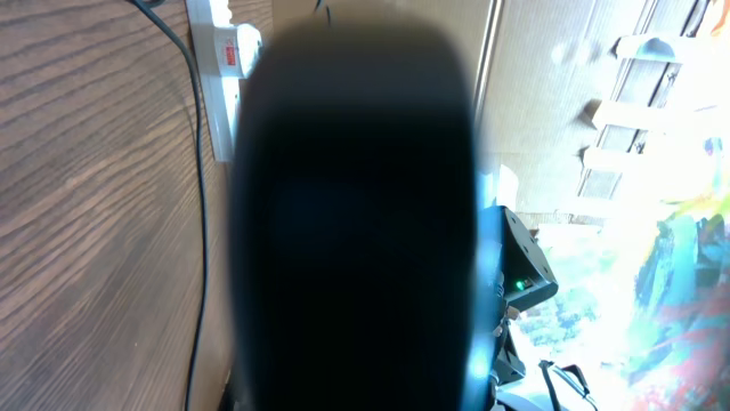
So how far is the surface at (145, 46) from the surface at (144, 248)?
Roughly 15.6cm in a straight line.
Now determine: the surface at (666, 300) or the surface at (145, 46), which is farther from the camera?
The surface at (666, 300).
Work out how far the surface at (139, 67) is from the surface at (38, 234).
That's roughly 14.6cm.
Tell me how far into the scene the surface at (27, 135) sits, measured from the camera.
Close to 18.3cm.
Using depth, how far is the surface at (27, 135) from the surface at (666, 300)?
Straight line: 155.3cm.
